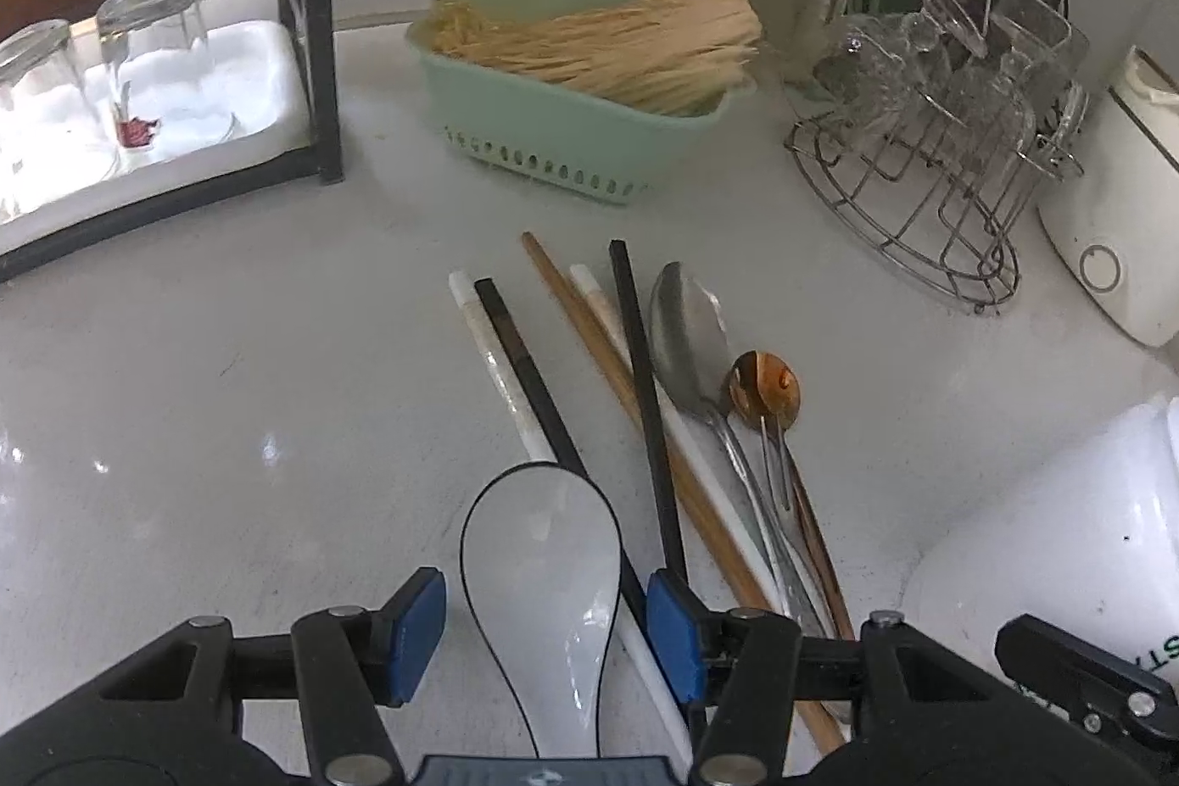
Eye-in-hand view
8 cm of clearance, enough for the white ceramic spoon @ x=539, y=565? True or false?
true
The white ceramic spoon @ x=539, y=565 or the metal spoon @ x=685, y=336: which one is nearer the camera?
the white ceramic spoon
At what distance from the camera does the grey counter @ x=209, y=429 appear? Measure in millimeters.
187 mm
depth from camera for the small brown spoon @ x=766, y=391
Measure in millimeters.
215 mm
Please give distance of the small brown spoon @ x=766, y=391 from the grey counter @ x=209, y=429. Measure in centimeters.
19.0 cm
